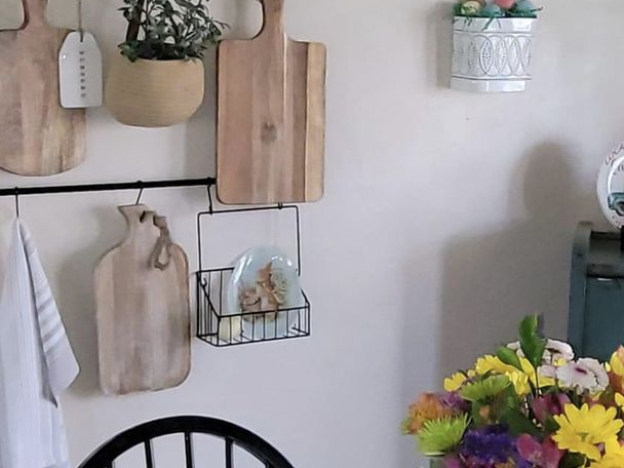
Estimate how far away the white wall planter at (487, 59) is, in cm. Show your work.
Edge pixels: (450, 54), (531, 54)
Real span: about 18.0 cm
Span in the image = 531 - 450 = 81 px
Focal length: about 1010 px
Depth = focal length * real span / span in the image = 1010 * 18.0 / 81 = 224.4 cm
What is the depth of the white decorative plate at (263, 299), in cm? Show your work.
Edge pixels: (263, 246), (263, 339)
Real span: about 19.7 cm
Span in the image = 339 - 246 = 93 px
Depth = focal length * real span / span in the image = 1010 * 19.7 / 93 = 213.9 cm
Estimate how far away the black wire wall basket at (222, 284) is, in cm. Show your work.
Edge pixels: (212, 196), (212, 346)
Real span: about 31.6 cm
Span in the image = 346 - 196 = 150 px
Depth = focal length * real span / span in the image = 1010 * 31.6 / 150 = 212.8 cm
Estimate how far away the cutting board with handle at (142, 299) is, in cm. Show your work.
Edge pixels: (137, 205), (147, 392)
Real span: about 37.3 cm
Span in the image = sqrt((147 - 137)^2 + (392 - 205)^2) = 187 px
Depth = focal length * real span / span in the image = 1010 * 37.3 / 187 = 201.5 cm
